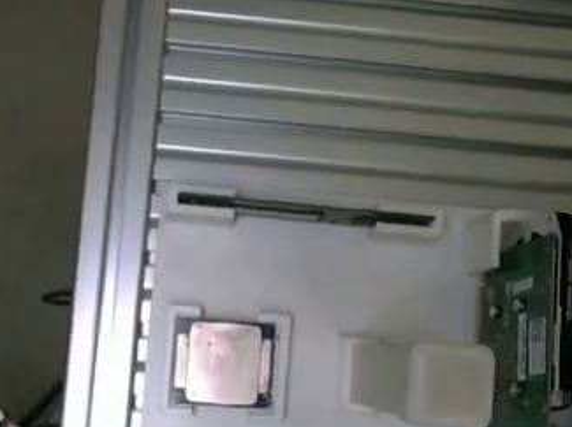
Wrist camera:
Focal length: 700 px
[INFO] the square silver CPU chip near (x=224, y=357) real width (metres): 0.05
